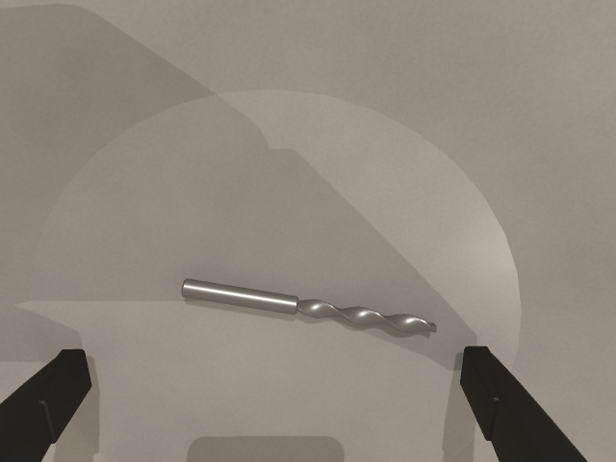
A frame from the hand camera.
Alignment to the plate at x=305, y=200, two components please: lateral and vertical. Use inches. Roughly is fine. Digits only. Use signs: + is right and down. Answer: [0, -2]
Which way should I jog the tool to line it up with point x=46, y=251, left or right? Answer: left
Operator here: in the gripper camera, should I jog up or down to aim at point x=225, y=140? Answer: up
